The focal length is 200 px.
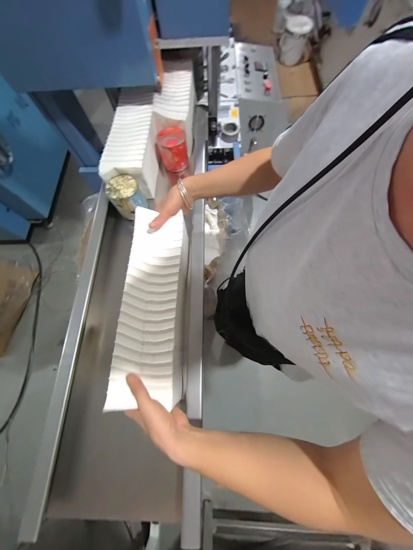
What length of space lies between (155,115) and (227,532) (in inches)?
67.15

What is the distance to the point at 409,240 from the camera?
0.128m

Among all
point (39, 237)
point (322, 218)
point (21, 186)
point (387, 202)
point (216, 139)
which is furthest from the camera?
point (39, 237)

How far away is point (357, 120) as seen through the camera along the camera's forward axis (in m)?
0.175

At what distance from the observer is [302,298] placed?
0.683 ft

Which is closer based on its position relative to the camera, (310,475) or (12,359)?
(310,475)

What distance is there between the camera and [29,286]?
4.162ft

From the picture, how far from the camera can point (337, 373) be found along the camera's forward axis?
18.2 cm

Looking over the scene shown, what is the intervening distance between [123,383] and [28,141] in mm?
1709

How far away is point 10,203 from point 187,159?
1.395 metres

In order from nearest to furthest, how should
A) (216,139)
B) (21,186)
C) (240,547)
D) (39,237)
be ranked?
(216,139) → (240,547) → (21,186) → (39,237)

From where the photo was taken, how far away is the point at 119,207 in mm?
536

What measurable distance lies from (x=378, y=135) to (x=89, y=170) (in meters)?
0.948

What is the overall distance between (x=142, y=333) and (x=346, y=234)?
34.6 centimetres

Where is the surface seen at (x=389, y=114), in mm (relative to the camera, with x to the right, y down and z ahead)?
(132, -116, 141)

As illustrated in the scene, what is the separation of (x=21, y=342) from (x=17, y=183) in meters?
1.082

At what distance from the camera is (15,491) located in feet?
2.863

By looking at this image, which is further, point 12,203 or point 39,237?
point 39,237

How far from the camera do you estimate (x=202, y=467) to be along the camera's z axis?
261 millimetres

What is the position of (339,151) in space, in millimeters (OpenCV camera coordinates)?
(127, -118, 187)

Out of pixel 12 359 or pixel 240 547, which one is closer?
pixel 240 547

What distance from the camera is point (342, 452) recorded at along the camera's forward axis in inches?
9.69

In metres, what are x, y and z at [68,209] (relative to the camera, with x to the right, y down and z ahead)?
(-1.105, -0.523, 1.568)
